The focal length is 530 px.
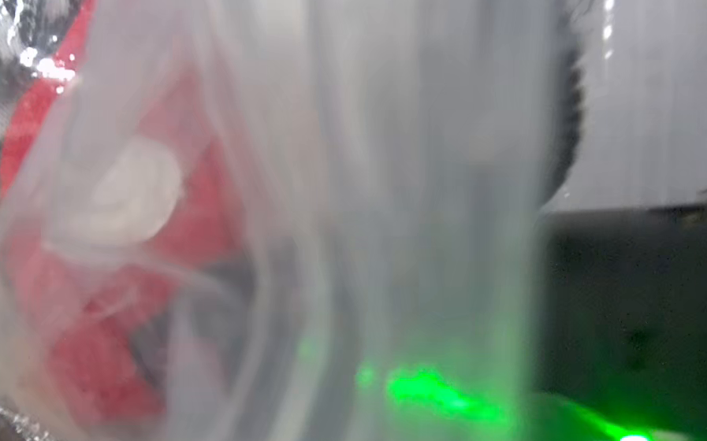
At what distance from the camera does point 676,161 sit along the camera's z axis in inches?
9.47

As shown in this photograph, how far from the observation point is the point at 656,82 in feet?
0.829

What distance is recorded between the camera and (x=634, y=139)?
0.245m

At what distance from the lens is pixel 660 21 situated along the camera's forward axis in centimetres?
26.2

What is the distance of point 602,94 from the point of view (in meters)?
0.254
